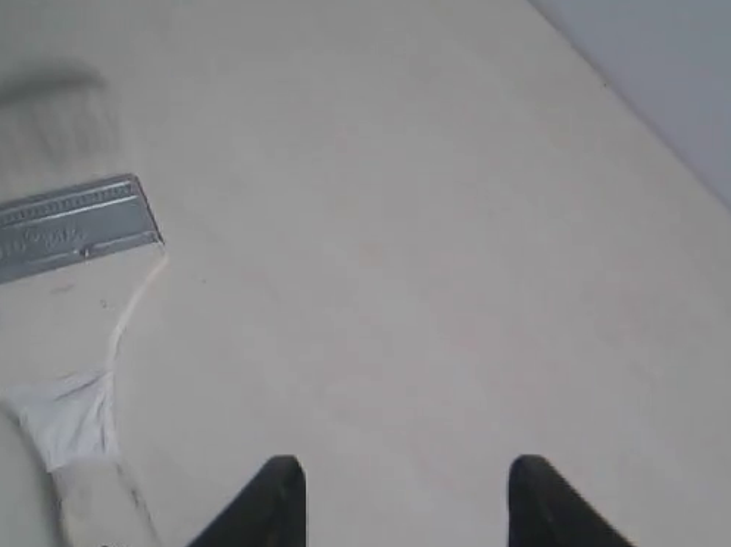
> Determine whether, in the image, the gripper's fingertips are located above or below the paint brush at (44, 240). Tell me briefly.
The gripper's fingertips appear below the paint brush at (44, 240) in the image.
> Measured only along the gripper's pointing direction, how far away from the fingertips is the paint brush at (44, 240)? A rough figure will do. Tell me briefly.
The paint brush at (44, 240): 141 millimetres.
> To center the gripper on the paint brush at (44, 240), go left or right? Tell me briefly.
Left, judging by the image.
